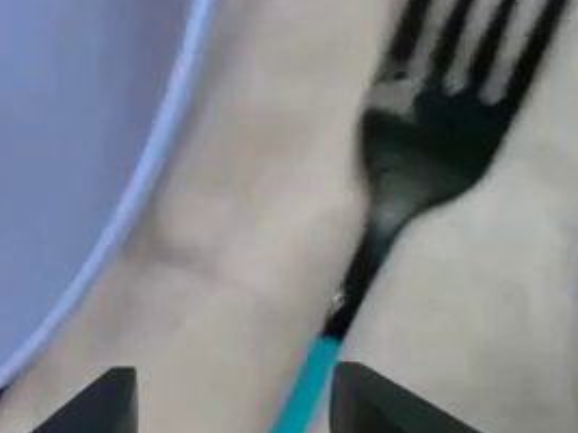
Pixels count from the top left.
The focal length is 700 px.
### how far between the spot at (431, 267) and the fork at pixel (444, 76)
Answer in cm. Just the number.
3.5

### camera to the fork at pixel (444, 76) distance pls
Answer in cm. Just the number.
13.8

### Distance of the spot at (431, 267) from the lens in cm? Just the number.
13.4

